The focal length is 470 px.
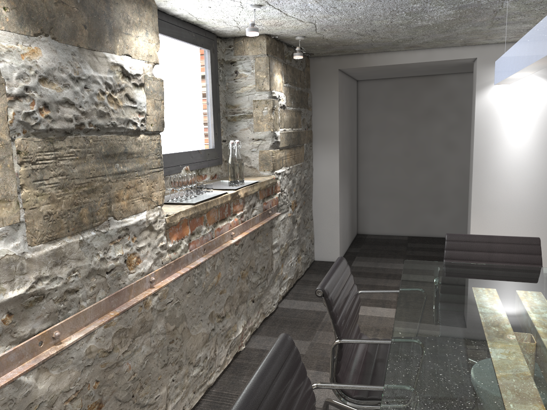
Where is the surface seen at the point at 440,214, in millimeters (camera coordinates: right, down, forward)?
(2127, 126, 6017)

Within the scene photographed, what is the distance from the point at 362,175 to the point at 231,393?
4124 millimetres

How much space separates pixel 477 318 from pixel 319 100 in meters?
3.45

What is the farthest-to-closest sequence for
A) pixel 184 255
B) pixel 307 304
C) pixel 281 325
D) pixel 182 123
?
pixel 307 304 > pixel 281 325 > pixel 182 123 > pixel 184 255

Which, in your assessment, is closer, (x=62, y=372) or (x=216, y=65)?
(x=62, y=372)

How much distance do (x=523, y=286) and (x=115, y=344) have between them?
1.78 meters

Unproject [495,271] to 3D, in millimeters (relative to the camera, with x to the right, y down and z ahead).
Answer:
(1106, 334, 2361)

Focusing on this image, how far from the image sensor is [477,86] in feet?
14.5

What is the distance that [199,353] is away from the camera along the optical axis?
252 centimetres

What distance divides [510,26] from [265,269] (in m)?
2.60

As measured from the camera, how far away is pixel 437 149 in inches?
232

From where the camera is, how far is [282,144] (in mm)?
3927

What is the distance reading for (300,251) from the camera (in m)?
4.58

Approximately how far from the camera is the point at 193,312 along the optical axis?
2472 mm

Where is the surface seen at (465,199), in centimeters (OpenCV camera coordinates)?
(238, -6, 590)

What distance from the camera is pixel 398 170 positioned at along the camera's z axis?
20.0 feet

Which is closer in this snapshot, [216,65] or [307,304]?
[216,65]

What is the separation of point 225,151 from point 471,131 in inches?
101

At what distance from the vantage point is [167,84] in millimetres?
2939

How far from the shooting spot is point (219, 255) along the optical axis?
2752 mm

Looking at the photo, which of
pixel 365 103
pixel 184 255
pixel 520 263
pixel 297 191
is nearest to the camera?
pixel 184 255

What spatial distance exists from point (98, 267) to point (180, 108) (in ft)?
5.31

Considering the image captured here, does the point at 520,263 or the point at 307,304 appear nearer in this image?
the point at 520,263
